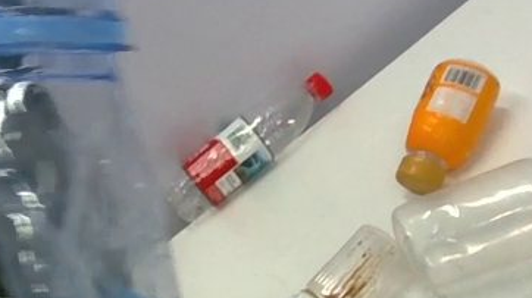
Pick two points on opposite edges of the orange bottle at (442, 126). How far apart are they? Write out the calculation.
Real size ~ 5.9 cm
Endpoints: (413, 113), (476, 142)
Size in pixels = sqrt((476 - 413)**2 + (142 - 113)**2) = 69 px
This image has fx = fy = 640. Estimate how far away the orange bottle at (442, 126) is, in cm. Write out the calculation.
Depth = focal length * real size / size in pixels = 640 * 5.9 / 69 = 54.7 cm
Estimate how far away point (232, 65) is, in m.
0.727
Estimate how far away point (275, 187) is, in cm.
72.1
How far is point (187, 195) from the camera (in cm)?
75.5
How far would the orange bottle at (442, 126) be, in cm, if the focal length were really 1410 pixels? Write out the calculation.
Depth = focal length * real size / size in pixels = 1410 * 5.9 / 69 = 120.6 cm
